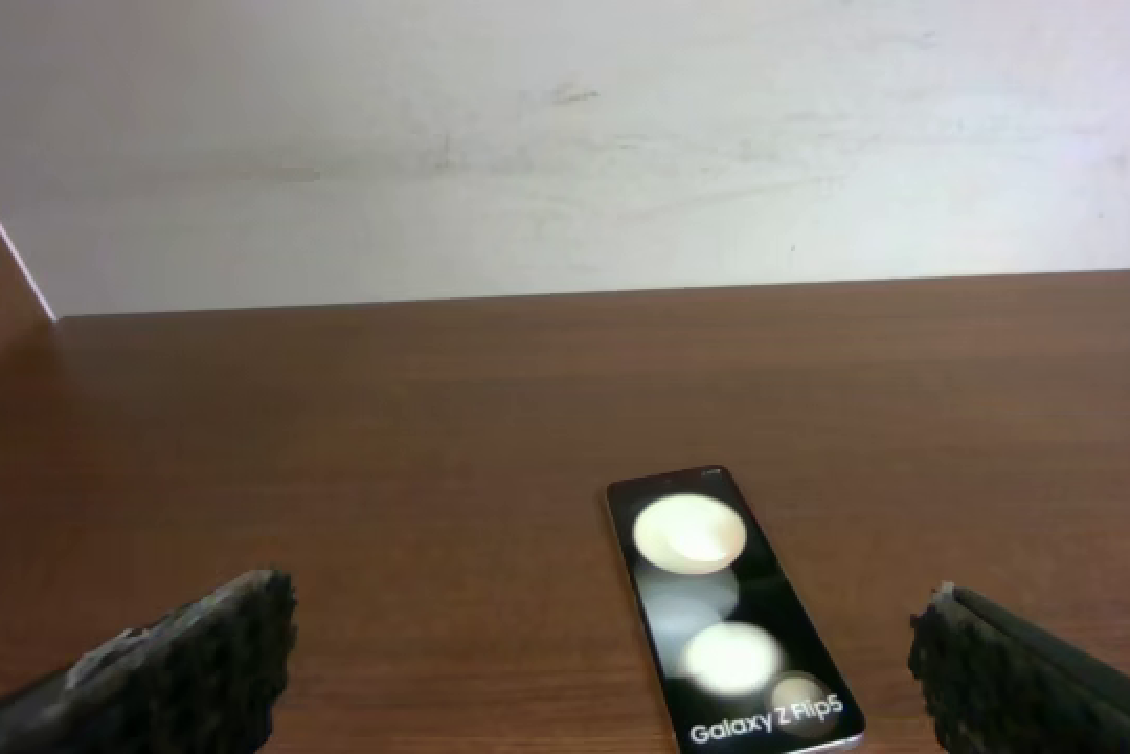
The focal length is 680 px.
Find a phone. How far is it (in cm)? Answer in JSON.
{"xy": [758, 700], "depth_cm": 26.0}
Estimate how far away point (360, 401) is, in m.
0.470
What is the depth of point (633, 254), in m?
0.608
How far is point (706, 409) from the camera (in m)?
0.441
